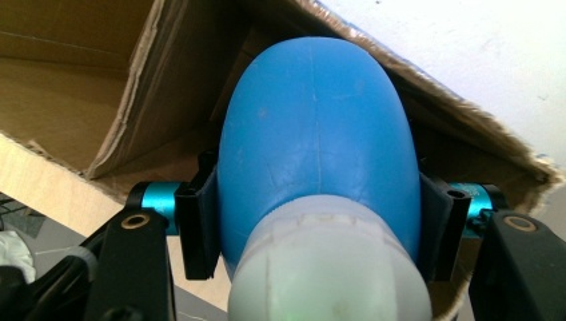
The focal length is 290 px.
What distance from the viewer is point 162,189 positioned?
0.086 meters

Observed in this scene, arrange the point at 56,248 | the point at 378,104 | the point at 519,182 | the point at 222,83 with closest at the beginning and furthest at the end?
the point at 378,104, the point at 519,182, the point at 222,83, the point at 56,248

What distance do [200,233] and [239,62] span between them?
19.5 centimetres

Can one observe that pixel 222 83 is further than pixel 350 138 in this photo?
Yes

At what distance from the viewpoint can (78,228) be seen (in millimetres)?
339

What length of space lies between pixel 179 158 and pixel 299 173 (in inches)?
4.19

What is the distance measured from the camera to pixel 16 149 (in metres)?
0.318

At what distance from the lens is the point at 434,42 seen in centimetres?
23.8

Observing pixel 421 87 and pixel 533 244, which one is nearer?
pixel 533 244

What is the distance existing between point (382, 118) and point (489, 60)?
0.725 ft

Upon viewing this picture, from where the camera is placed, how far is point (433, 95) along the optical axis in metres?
0.095

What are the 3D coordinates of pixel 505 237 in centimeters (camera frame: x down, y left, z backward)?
(1.8, -5.1, -6.5)

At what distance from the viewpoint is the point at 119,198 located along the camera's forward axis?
0.370 feet

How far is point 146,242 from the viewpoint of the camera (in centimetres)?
6.5

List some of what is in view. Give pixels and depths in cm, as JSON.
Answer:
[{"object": "bottle", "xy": [314, 154], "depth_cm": 7.7}, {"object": "brown box wall", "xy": [100, 80], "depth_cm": 20.7}]

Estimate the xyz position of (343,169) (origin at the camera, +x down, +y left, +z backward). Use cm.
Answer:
(0.3, -1.6, -7.6)

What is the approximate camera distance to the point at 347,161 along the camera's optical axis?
3.03 inches

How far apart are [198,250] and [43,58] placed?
7.02 inches
